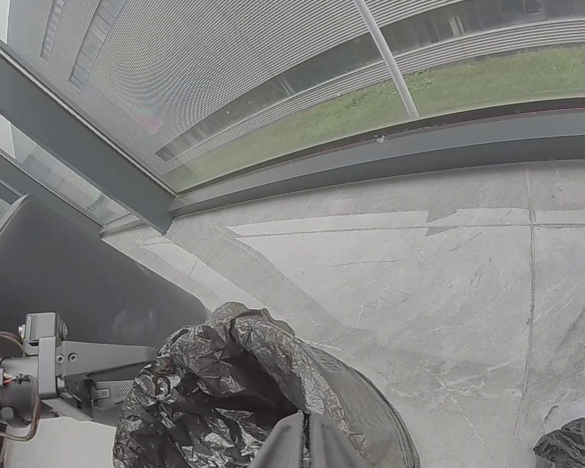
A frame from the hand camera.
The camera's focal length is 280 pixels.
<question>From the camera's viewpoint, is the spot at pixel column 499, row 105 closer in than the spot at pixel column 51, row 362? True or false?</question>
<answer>False.</answer>
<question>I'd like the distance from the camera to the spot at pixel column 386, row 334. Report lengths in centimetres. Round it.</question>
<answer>About 37 centimeters.</answer>
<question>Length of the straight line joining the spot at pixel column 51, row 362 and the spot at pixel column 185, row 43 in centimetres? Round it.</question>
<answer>About 62 centimeters.</answer>
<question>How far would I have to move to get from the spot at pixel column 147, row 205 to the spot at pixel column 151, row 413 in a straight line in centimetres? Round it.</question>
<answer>About 100 centimeters.</answer>
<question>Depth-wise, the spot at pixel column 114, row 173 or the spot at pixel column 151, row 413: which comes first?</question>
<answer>The spot at pixel column 151, row 413.</answer>
